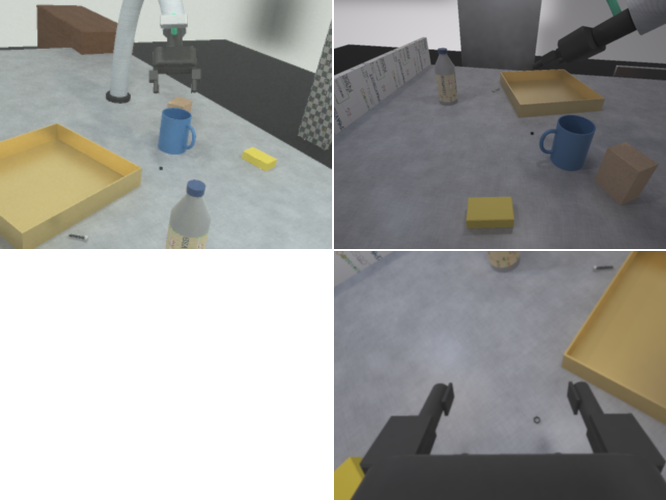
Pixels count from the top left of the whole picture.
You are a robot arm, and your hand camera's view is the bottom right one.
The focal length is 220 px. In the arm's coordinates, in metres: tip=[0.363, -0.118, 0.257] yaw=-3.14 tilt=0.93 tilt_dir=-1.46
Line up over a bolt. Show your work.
Bolt: pixel (602, 267)
Going straight down, the gripper lands at: (531, 428)
Error right in the image ≈ 0.156 m
Error up in the image ≈ 0.299 m
Image right, in the arm's axes = (cos(yaw), sin(yaw)) = (cos(-3.14), sin(-3.14)) = (-1.000, -0.002)
Image up, in the arm's axes = (-sin(yaw), cos(yaw)) = (0.002, -1.000)
Move = error right · image right + error up · image up = 0.156 · (-1.000, -0.002) + 0.299 · (0.002, -1.000) = (-0.155, -0.299) m
Target = tip + move = (0.363, -0.118) + (-0.155, -0.299) = (0.208, -0.417) m
Length of the move = √((-0.155)² + (-0.299)²) = 0.337 m
Lined up before moving (within 0.02 m)? 0.337 ≥ 0.02, so no
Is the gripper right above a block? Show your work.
Block: pixel (344, 482)
Going straight down, the gripper lands at: (531, 428)
Error right in the image ≈ -0.274 m
Error up in the image ≈ -0.072 m
Image right, in the arm's axes = (cos(yaw), sin(yaw)) = (cos(-3.14), sin(-3.14)) = (-1.000, -0.002)
Image up, in the arm's axes = (-sin(yaw), cos(yaw)) = (0.002, -1.000)
Move = error right · image right + error up · image up = -0.274 · (-1.000, -0.002) + (-0.072) · (0.002, -1.000) = (0.274, 0.073) m
Target = tip + move = (0.363, -0.118) + (0.274, 0.073) = (0.637, -0.045) m
Length of the move = √(0.274² + 0.073²) = 0.284 m
Lined up (within 0.02 m)? 0.284 ≥ 0.02, so no
